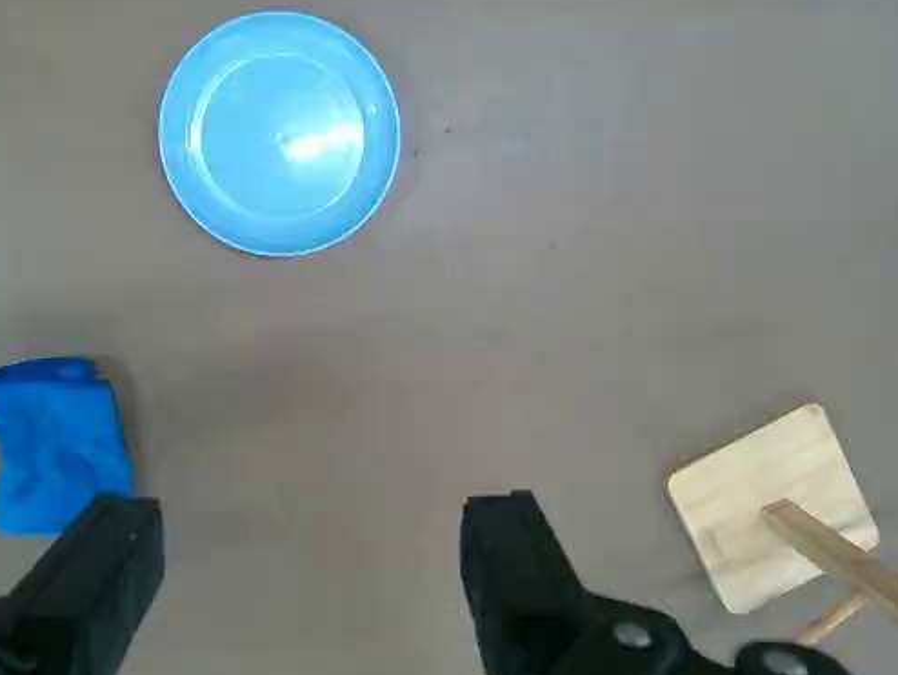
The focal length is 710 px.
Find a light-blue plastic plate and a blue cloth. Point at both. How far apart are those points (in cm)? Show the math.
Light-blue plastic plate: at (277, 113), depth ≈ 59.0 cm
Blue cloth: at (51, 413), depth ≈ 58.0 cm
Gap across the image ≈ 31.2 cm
Depth gap = 59.0 - 58.0 = 1.0 cm
Distance = √(gap across the image² + depth gap²) = √(31.2² + 1.0²) = 31.2 cm
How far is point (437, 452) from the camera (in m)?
0.639
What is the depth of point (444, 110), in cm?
60.2
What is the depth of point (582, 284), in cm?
62.5
